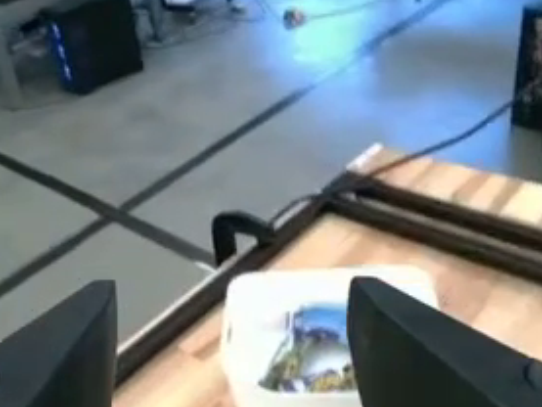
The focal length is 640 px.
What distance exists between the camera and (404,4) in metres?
4.277

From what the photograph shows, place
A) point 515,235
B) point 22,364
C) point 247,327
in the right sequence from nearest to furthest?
point 22,364
point 247,327
point 515,235

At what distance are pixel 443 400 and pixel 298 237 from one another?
0.764 m

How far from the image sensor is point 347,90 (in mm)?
3281

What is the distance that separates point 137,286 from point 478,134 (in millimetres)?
1582

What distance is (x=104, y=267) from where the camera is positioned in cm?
219.1

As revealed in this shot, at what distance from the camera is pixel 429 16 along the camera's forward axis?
405.1cm

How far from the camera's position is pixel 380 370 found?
3.73 inches

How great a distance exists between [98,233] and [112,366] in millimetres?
2365

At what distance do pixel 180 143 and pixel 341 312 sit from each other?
93.36 inches

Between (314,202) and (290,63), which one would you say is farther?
(290,63)

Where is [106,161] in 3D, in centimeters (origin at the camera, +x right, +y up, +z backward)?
(-76.9, 19.6, -288.2)

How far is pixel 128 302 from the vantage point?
203.2 cm

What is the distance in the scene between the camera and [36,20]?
145.94 inches

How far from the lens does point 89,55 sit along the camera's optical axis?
3.633 metres

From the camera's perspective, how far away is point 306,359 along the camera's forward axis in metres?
0.639

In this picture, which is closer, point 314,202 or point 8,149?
point 314,202

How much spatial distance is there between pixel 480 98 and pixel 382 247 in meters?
2.432

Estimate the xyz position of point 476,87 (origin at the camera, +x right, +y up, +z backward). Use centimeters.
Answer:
(95.2, 55.0, -315.2)

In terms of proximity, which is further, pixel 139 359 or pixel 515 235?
pixel 515 235

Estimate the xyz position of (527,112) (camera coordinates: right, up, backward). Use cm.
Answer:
(105.1, 38.0, -280.8)

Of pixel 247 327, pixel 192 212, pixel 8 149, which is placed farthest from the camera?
pixel 8 149

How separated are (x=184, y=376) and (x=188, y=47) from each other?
11.919ft
